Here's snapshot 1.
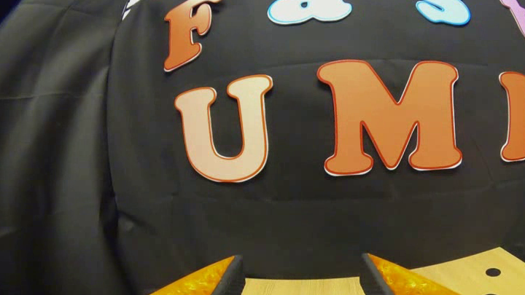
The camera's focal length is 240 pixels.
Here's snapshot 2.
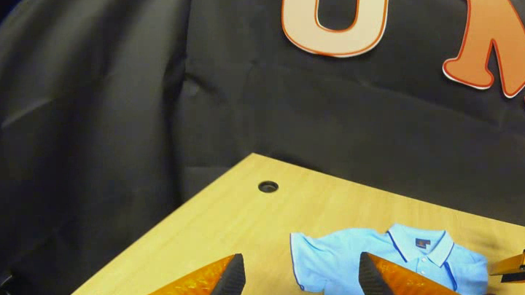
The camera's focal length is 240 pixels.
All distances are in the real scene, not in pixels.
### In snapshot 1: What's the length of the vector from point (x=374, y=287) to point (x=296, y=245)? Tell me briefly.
0.587 m or so.

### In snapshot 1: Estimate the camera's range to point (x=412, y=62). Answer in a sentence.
It's 0.479 m away.

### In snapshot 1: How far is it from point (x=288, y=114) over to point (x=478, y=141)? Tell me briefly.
Somewhere around 0.544 m.

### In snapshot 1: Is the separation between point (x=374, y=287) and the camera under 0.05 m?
no

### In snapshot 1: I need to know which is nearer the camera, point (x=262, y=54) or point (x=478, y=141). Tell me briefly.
point (x=478, y=141)

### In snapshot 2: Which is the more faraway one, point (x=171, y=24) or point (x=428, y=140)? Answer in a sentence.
Point (x=171, y=24) lies farther out.

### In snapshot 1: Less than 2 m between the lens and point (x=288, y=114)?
yes

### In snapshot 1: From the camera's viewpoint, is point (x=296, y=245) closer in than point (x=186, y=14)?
yes

